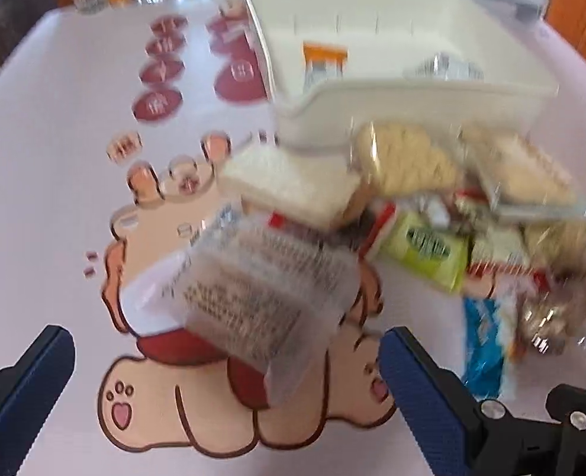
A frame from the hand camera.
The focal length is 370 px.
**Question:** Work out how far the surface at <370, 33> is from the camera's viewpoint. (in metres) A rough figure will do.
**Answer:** 0.45 m.

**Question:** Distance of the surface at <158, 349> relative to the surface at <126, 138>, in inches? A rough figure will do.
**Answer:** 9 in.

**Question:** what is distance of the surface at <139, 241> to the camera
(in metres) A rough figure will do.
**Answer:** 0.27 m.

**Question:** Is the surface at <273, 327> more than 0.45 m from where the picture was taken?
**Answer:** No.

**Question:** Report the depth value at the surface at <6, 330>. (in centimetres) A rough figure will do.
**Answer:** 22 cm.

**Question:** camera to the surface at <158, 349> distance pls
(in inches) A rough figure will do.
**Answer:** 9 in.

